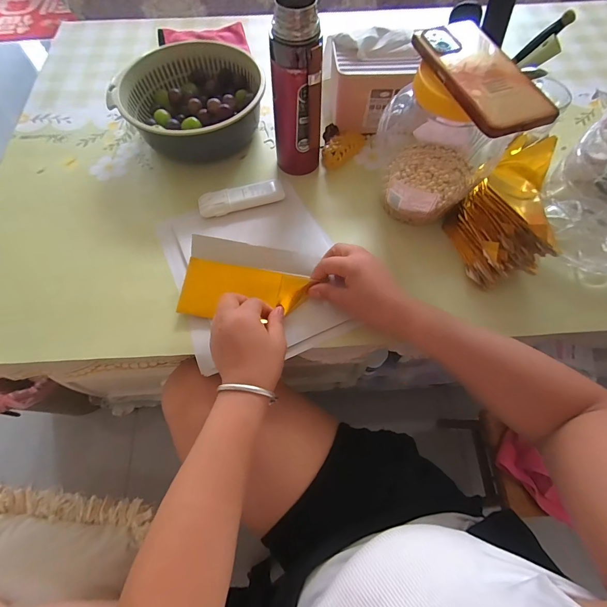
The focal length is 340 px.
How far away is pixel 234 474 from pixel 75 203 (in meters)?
0.475

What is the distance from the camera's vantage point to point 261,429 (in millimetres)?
410

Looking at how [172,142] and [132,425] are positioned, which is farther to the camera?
[132,425]

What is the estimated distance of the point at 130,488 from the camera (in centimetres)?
79.5

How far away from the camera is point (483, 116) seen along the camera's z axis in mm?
315

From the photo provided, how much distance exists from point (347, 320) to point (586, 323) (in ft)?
1.052

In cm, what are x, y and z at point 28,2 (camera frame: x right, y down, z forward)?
(-146.1, -159.8, 180.9)

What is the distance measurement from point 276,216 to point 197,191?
14.6 centimetres

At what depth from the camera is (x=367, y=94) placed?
1.713 ft

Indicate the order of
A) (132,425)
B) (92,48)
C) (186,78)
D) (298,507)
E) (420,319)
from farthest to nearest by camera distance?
(132,425) > (92,48) > (186,78) > (298,507) > (420,319)

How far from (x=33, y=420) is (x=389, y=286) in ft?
3.038

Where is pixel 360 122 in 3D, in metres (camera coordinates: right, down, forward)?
(0.094, -0.296, 0.558)

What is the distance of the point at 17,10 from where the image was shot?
1759 mm

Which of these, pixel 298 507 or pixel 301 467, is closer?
pixel 301 467

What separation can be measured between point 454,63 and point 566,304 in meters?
0.334

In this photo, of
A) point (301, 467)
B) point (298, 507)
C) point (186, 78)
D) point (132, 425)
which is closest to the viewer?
point (301, 467)

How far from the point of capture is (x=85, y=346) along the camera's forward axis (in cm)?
44.3

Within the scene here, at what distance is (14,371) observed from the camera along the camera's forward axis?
0.450 metres

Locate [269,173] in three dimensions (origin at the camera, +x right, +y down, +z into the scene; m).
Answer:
(-0.056, -0.210, 0.552)

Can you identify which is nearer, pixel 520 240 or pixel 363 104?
pixel 520 240

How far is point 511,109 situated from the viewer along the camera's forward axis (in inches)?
12.44

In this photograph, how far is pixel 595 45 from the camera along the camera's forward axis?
70.8cm

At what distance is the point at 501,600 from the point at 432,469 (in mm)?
276
